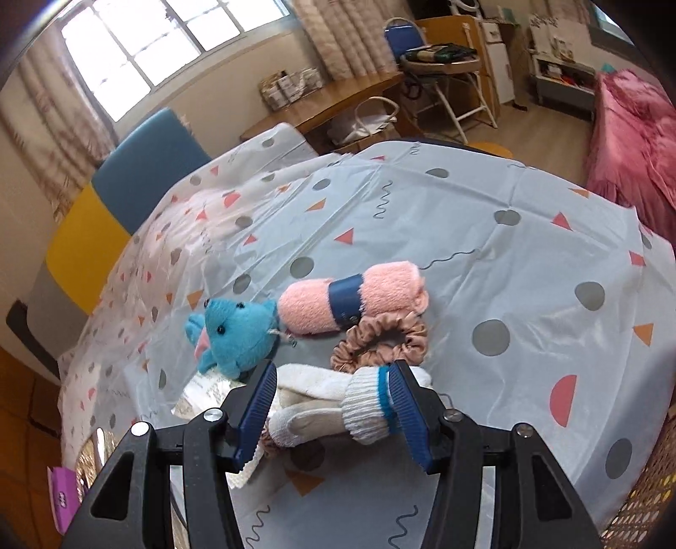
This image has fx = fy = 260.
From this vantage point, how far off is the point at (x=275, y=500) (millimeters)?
Somewhere near 163 millimeters.
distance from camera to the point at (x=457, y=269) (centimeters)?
Its depth is about 21.3 centimeters.
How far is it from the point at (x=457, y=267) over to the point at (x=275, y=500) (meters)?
Close to 0.259 meters.
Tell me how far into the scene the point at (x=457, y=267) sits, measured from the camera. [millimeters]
That's 214 millimeters.
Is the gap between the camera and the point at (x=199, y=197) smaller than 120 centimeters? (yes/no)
yes
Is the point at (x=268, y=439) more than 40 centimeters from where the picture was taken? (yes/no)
no
